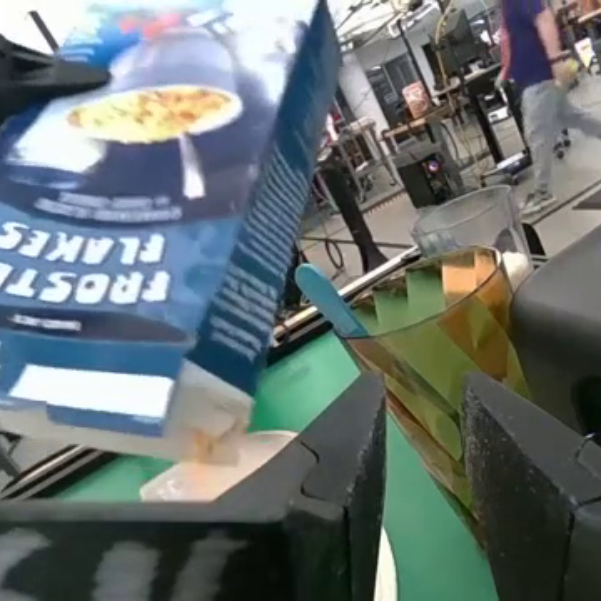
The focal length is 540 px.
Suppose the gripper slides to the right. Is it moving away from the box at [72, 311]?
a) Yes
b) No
a) Yes
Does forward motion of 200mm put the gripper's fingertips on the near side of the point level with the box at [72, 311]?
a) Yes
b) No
b) No
